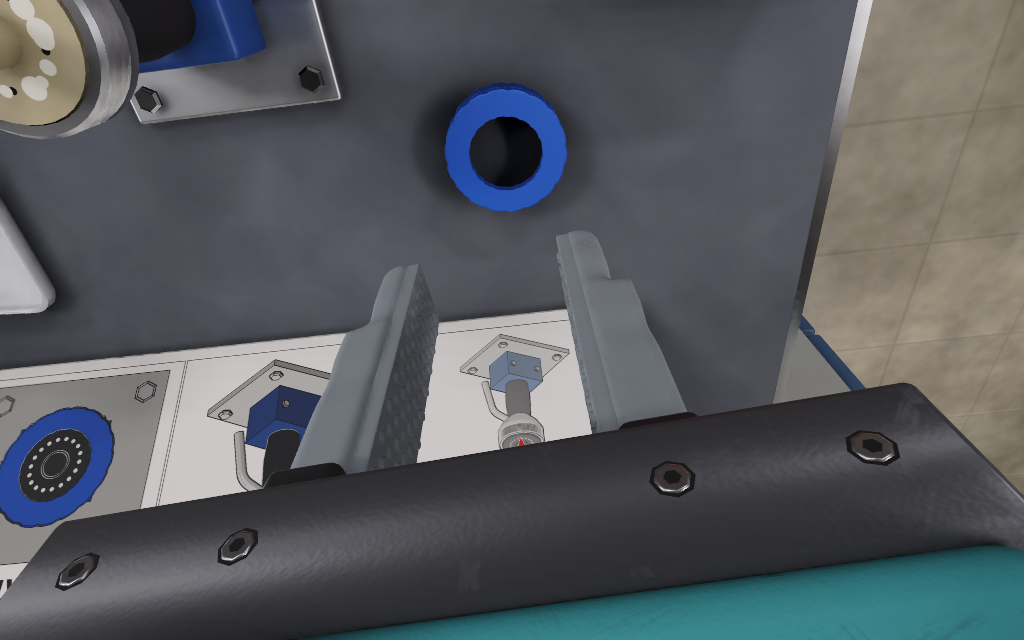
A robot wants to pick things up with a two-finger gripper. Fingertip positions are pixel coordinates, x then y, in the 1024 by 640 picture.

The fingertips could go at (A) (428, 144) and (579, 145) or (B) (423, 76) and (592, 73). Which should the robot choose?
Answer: A

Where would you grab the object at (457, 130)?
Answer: [[425, 150], [583, 141]]

